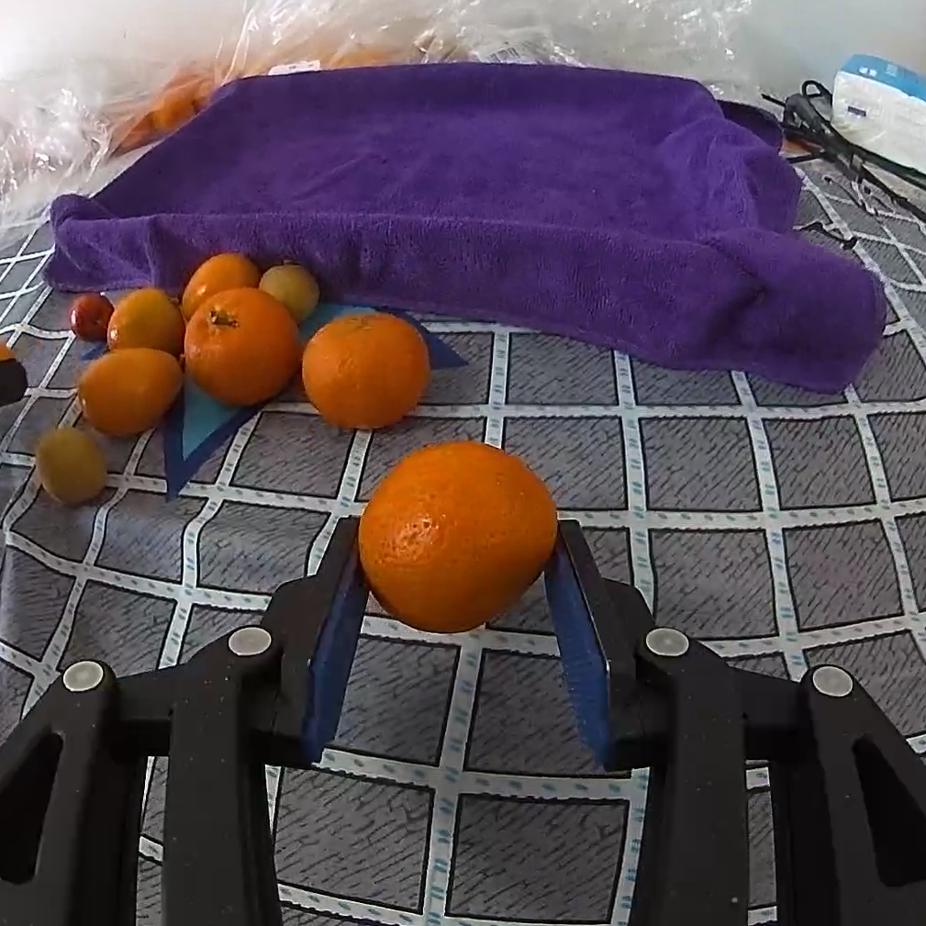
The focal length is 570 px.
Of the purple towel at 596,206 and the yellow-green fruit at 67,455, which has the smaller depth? The yellow-green fruit
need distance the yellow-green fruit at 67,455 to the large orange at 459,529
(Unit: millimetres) 148 millimetres
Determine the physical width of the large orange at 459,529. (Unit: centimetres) 3.8 centimetres
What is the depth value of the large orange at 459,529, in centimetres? 9.5 centimetres
